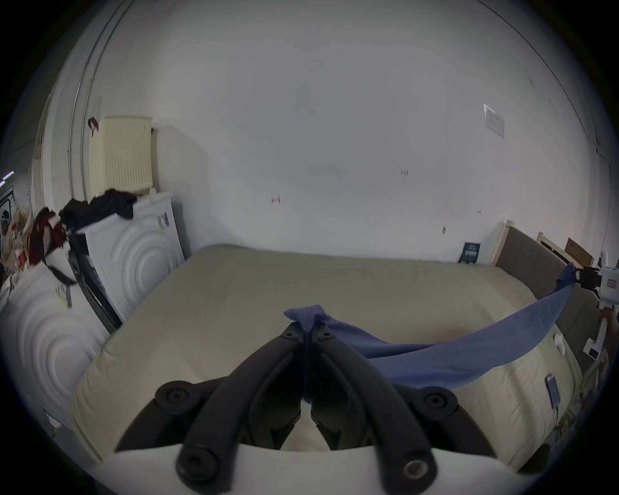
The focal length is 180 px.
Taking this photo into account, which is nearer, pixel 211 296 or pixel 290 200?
pixel 211 296

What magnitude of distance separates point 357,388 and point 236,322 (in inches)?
21.55

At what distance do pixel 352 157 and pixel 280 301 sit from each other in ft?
2.341

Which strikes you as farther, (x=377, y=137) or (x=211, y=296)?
(x=377, y=137)

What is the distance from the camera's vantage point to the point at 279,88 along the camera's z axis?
653mm

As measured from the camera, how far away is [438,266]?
0.870 m

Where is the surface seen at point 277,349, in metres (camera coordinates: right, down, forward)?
(-0.016, 0.048, 0.078)

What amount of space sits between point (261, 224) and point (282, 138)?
0.467 metres

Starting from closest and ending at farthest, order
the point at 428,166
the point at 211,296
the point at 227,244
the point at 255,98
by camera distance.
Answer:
the point at 211,296, the point at 255,98, the point at 428,166, the point at 227,244

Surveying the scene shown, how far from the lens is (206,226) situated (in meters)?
1.005

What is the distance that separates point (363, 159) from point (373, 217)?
0.300 m

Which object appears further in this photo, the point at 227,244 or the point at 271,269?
the point at 227,244

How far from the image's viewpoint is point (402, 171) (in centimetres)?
79.1

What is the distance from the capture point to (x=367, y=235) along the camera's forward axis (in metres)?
0.957

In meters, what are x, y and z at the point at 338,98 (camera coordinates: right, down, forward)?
(0.134, -0.702, 0.664)

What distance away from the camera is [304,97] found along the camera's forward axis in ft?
2.206

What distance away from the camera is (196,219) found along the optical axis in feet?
3.247

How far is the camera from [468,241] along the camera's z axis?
2.986 feet

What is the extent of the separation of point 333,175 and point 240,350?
81.0cm

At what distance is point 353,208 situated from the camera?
0.899 m

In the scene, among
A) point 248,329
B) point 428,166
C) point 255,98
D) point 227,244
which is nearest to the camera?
point 248,329

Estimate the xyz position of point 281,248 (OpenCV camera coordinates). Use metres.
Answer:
(-0.160, 0.000, 1.029)

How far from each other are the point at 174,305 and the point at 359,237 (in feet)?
3.005
